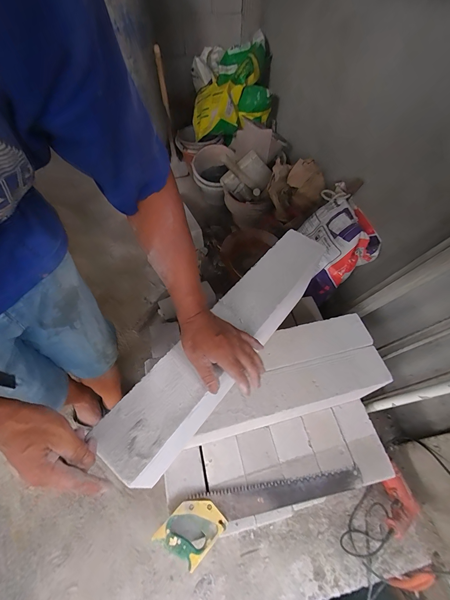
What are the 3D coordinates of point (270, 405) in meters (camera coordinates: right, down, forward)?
(0.104, 0.242, 0.635)

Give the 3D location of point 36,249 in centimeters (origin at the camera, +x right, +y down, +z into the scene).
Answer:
(-30.4, -8.2, 44.6)

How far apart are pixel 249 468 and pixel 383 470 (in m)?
0.362

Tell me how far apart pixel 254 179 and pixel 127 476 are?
4.255 feet

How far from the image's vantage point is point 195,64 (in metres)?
1.671

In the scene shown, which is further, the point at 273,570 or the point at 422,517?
the point at 422,517

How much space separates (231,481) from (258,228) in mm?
1036

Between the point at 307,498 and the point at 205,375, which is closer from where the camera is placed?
the point at 205,375

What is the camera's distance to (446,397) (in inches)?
31.51

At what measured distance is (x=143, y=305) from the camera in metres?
1.244

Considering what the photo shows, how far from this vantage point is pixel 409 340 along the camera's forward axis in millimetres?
746

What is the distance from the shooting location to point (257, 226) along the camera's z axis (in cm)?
134.1

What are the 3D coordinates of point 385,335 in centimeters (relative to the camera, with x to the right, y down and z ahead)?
(57.0, 12.6, 98.6)

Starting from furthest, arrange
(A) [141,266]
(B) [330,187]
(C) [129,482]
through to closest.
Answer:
(A) [141,266], (B) [330,187], (C) [129,482]

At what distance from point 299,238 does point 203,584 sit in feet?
3.145

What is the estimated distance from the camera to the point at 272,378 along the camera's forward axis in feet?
2.202

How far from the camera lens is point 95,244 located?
138.7 cm

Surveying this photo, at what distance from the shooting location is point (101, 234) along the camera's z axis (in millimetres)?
1443

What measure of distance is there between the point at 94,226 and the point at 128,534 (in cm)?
131.2

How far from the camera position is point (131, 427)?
411mm

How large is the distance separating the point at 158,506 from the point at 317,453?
20.34 inches

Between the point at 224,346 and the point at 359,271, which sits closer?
the point at 224,346

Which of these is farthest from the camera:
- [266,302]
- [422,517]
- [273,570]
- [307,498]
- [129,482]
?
[422,517]
